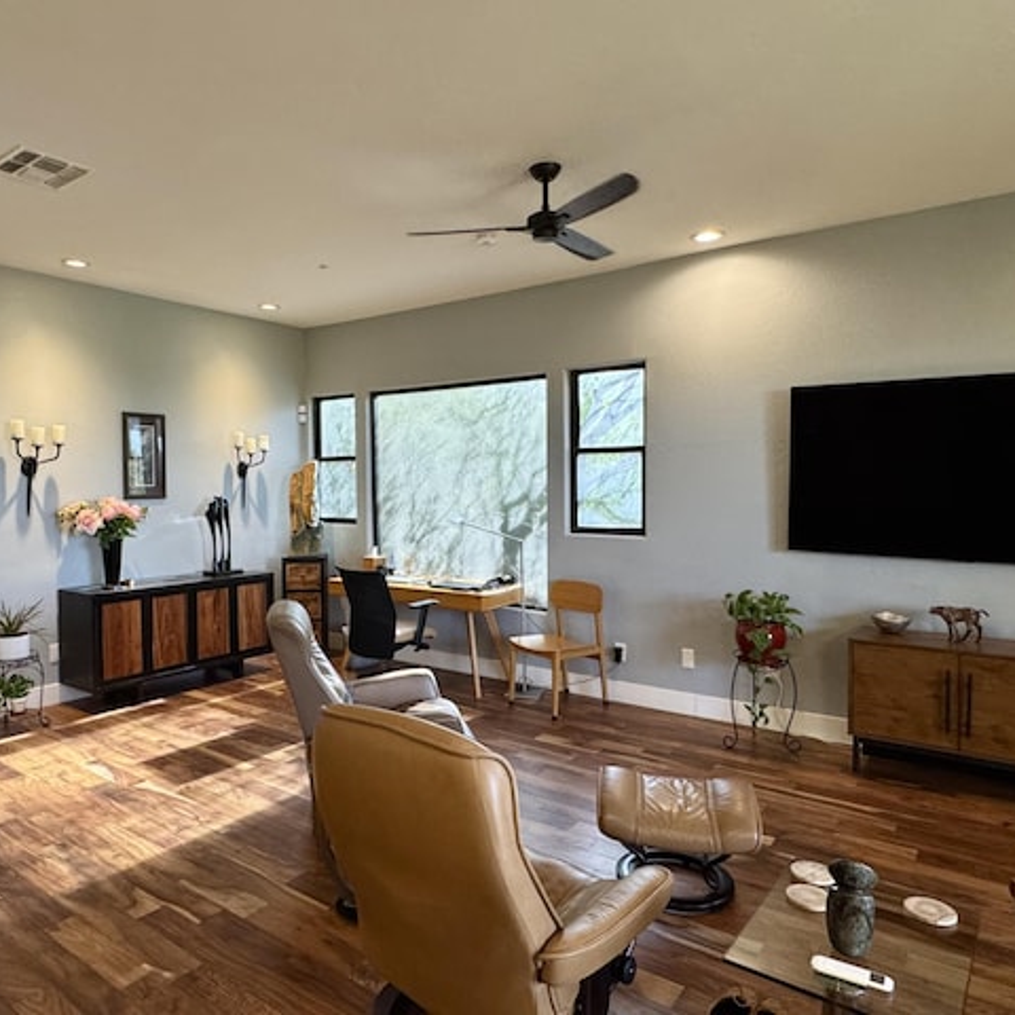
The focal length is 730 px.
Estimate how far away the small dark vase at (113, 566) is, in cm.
514.8
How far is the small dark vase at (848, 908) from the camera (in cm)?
172.2
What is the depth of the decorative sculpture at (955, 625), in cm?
364.8
